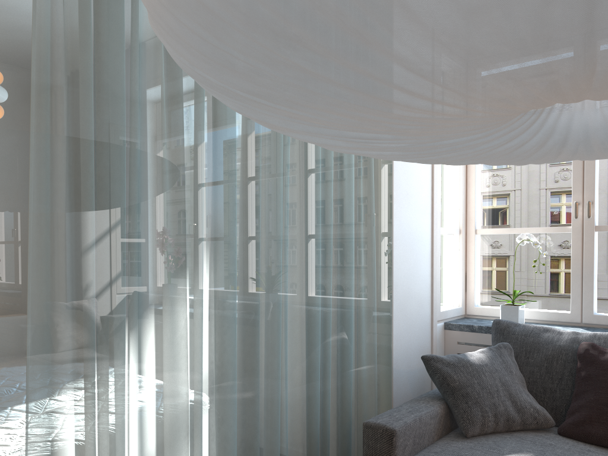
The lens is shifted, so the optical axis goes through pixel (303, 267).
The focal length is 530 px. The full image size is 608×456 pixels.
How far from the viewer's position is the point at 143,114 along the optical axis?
1558mm

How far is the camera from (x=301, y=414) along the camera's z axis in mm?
2159

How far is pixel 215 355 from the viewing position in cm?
179

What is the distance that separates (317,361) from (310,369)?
0.05 metres

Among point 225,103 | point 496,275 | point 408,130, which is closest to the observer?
point 408,130

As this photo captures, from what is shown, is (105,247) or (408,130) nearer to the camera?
(408,130)

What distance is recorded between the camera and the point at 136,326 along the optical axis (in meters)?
1.55

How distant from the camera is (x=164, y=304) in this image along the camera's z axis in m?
1.63

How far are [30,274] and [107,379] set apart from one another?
1.20 ft

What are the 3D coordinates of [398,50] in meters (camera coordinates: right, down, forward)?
(0.11, -0.25, 0.60)

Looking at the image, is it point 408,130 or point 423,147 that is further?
point 423,147

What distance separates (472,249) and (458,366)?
1197 mm

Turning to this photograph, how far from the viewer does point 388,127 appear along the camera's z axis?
2.87 ft

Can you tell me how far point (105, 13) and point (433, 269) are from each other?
2.19 meters

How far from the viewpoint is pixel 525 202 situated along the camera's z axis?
5808 centimetres

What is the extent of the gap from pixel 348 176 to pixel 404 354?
1.04 m

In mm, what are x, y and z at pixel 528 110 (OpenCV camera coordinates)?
(352, -247, 823)

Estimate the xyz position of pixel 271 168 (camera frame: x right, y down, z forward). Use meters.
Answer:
(-0.12, -0.37, 1.99)

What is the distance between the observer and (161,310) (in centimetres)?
162

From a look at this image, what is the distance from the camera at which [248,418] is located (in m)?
1.92

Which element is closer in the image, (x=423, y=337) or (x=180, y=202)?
(x=180, y=202)

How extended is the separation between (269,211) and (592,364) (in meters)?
1.58

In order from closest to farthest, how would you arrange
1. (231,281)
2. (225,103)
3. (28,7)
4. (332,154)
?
1. (225,103)
2. (28,7)
3. (231,281)
4. (332,154)
